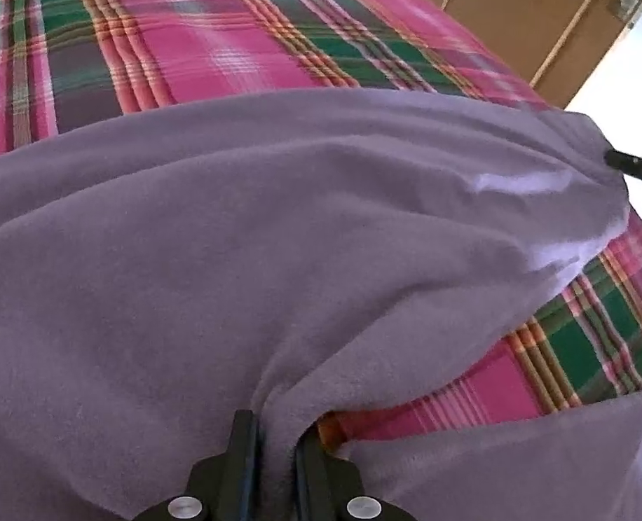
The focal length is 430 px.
Depth check: which is nearer the camera, the spot at <246, 165> or the spot at <598, 147>?
(1) the spot at <598, 147>
(2) the spot at <246, 165>
2
Tell me the distance between the spot at <156, 99> and the spot at <376, 146>.
(1) 12.3 centimeters
(2) 7.0 centimeters
(3) 2.3 centimeters
(4) 4.0 centimeters
1
Which is closer to the camera if you compare the spot at <163, 232> and the spot at <156, 99>?
(1) the spot at <163, 232>
(2) the spot at <156, 99>
1
Camera-to-spot at <376, 146> range?
(1) 21.9 centimeters
(2) 125.5 centimeters
(3) 39.2 centimeters
(4) 70.1 centimeters
1
Find the distance between the spot at <163, 232> and the spot at <367, 465>.
(1) 24.0 centimeters
(2) 11.2 centimeters
2
I'd like to know the distance between the spot at <246, 165> and the spot at <598, 147>.
(1) 83.8 centimeters
(2) 53.4 centimeters
(3) 34.0 centimeters
(4) 131.6 centimeters
3
